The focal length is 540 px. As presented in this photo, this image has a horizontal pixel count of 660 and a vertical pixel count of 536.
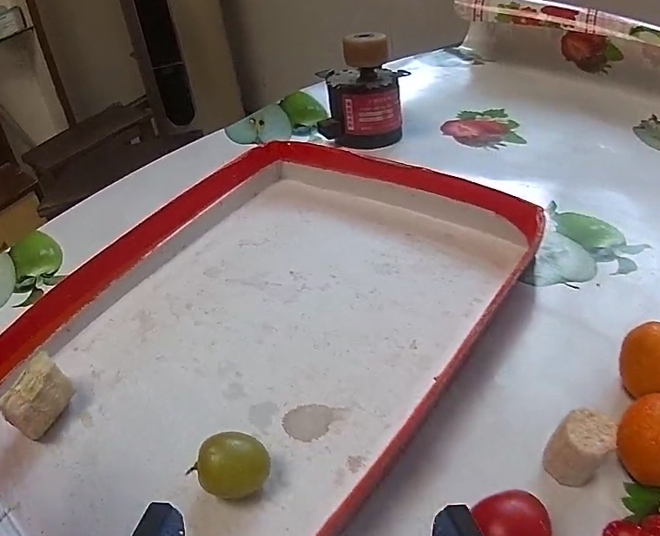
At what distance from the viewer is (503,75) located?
0.549 m

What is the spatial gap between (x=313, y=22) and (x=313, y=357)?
179.7 centimetres

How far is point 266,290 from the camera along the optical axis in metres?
0.289

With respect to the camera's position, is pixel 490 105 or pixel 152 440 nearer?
pixel 152 440

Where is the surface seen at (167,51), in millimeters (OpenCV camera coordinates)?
(-569, -812, 1779)

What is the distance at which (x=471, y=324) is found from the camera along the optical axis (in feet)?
0.833

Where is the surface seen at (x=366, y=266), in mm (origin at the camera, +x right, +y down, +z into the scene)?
(20, -1, 296)

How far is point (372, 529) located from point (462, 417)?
6.3 centimetres

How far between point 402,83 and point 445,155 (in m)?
0.173

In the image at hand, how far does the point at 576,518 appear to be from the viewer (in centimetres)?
17.0

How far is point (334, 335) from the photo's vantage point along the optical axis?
0.841 feet

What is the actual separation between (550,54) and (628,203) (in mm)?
308

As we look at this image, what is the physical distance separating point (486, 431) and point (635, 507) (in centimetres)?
7.1

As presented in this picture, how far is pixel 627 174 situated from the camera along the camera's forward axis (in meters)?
0.367

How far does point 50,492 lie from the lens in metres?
0.198

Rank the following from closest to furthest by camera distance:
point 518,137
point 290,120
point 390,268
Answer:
point 390,268, point 518,137, point 290,120

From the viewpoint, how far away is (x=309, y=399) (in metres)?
0.227

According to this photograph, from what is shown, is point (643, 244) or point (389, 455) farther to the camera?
point (643, 244)

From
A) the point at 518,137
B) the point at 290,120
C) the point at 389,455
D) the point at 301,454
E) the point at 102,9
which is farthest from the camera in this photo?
the point at 102,9

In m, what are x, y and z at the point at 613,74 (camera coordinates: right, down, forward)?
(0.315, -0.234, 0.517)

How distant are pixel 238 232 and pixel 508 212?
0.166m

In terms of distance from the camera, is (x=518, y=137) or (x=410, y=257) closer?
(x=410, y=257)

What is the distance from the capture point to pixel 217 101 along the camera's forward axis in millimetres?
1996
